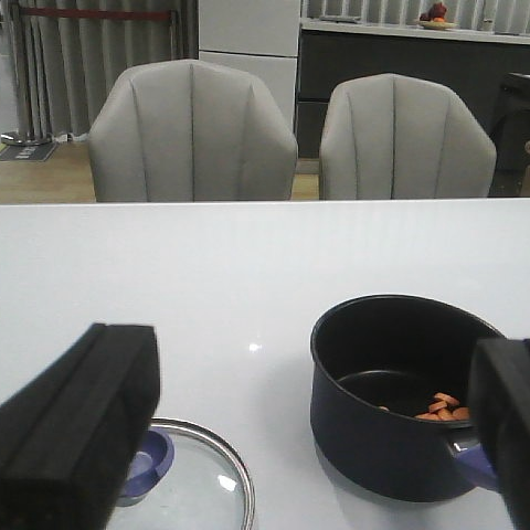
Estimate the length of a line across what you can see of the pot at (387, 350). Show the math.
Physical span: about 17.2 cm
Edge pixels: (376, 492), (413, 297)
Span in pixels = sqrt((413 - 376)^2 + (492 - 297)^2) = 198 px
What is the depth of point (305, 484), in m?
0.414
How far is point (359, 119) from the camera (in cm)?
138.5
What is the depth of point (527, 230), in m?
0.949
